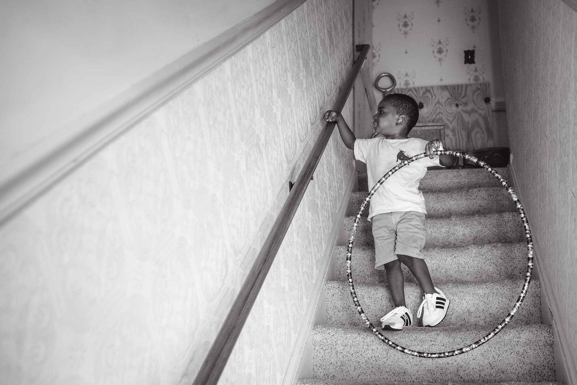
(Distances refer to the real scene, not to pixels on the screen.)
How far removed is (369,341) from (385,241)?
21.5 inches

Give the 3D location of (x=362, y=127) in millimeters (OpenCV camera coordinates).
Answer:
(569, -499, 3658)

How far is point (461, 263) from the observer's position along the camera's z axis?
7.68 ft

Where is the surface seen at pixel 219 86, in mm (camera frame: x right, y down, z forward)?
(-167, -255, 1146)

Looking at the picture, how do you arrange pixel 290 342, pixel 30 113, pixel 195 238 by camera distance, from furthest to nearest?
pixel 290 342 → pixel 195 238 → pixel 30 113

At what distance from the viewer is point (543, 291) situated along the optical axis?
1.98 metres

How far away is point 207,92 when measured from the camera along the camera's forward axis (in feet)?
3.55

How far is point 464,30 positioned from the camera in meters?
4.45

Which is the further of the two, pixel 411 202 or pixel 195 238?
pixel 411 202

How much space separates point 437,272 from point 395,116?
84 cm

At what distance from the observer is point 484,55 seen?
442 centimetres

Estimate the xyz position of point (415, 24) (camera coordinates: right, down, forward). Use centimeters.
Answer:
(122, -161, 455)

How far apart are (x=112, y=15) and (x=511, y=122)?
2811 mm

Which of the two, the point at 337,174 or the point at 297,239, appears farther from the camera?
the point at 337,174

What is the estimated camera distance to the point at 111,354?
0.71 meters

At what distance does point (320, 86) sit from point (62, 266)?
1.90 meters

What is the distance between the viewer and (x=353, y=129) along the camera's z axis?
334 centimetres

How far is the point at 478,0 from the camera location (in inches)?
174

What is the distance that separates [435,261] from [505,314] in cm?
42

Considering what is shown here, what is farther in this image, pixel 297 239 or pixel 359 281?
pixel 359 281

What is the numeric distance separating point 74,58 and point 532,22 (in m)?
2.23

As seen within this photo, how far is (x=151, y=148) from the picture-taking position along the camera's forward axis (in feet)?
2.77

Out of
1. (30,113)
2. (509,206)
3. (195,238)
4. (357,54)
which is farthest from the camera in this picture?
(357,54)
